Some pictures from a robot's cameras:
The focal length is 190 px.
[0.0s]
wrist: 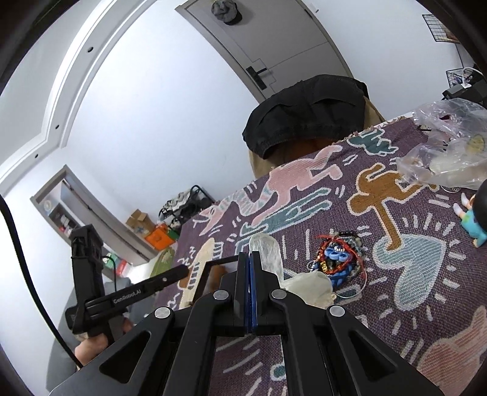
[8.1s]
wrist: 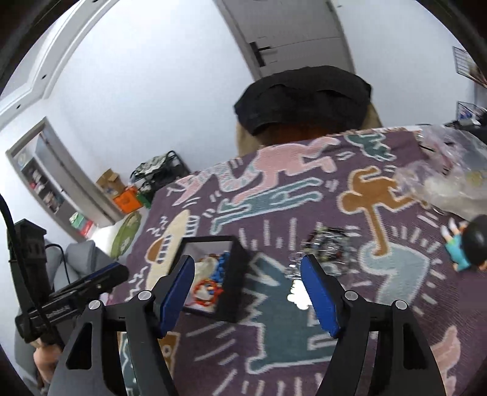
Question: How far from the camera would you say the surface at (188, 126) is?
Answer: 1.61 meters

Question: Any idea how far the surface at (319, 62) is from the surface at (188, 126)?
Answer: 1.32 meters

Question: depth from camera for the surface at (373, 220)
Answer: 0.24 meters

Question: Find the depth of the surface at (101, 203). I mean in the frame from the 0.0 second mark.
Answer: 2.23 meters

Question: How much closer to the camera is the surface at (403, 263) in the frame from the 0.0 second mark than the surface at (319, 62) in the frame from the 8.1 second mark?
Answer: 0.92 meters

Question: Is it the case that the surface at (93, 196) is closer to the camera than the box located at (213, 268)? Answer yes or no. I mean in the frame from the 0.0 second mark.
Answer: No

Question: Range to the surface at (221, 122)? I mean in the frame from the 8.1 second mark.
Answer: 1.58 meters

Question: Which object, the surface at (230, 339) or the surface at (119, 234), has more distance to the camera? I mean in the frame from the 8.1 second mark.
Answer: The surface at (119, 234)

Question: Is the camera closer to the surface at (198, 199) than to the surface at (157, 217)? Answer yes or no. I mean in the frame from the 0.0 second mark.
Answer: Yes

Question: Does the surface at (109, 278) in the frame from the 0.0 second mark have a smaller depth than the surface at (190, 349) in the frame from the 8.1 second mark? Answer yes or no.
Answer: No

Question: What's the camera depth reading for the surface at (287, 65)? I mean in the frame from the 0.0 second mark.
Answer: 1.17 meters

